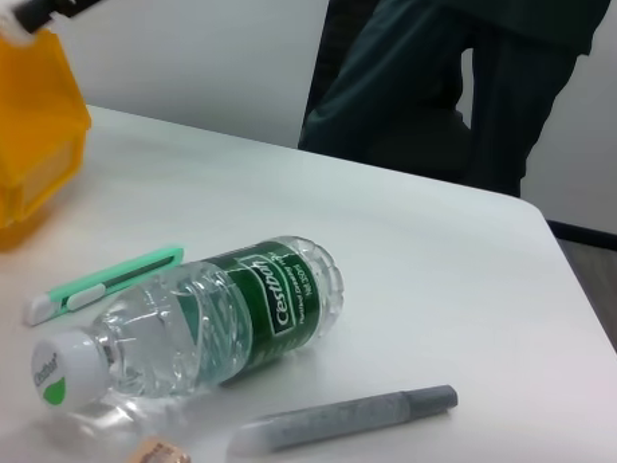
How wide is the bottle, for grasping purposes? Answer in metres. 0.057
